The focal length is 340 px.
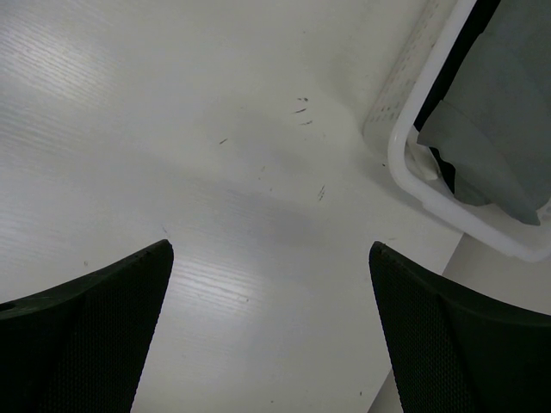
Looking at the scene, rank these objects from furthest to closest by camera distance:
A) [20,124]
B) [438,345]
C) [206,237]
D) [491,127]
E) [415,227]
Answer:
1. [415,227]
2. [206,237]
3. [491,127]
4. [20,124]
5. [438,345]

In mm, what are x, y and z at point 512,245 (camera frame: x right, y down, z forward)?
(232, 42, 339)

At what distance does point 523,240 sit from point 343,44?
0.280 m

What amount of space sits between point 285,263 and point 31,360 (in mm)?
309

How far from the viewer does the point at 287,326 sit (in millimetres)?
393

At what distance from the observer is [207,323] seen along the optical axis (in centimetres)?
35.3

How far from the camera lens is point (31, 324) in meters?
0.066

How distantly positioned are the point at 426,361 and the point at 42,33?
30.7 cm

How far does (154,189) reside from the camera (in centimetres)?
29.7

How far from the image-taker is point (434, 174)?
380 millimetres

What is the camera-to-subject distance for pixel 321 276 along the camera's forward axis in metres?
0.391

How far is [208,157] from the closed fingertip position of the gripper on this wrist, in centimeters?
18.1

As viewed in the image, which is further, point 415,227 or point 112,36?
point 415,227

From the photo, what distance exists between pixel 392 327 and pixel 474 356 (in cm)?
5.1

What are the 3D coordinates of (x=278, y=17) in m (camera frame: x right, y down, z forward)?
(-0.004, -0.165, 0.296)

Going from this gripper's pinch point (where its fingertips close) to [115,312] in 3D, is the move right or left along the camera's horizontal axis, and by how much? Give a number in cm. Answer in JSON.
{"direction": "left", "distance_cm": 4.3}

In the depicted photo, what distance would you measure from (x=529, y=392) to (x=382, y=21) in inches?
13.95

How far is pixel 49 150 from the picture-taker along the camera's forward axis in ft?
0.854

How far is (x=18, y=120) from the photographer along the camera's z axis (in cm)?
24.8

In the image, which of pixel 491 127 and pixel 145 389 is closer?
pixel 491 127

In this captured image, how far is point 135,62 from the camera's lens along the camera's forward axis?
10.46 inches

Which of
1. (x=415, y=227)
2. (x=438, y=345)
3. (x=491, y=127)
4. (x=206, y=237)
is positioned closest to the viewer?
(x=438, y=345)

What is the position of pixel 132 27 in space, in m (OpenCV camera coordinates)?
(-0.117, -0.136, 0.259)

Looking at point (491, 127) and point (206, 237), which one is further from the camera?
point (206, 237)

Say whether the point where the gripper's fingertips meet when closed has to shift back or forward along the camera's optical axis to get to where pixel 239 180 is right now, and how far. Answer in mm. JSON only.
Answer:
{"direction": "forward", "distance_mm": 175}

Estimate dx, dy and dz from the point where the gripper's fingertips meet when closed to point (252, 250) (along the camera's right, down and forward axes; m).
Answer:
(-0.026, 0.029, 0.201)

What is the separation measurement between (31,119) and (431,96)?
319 millimetres
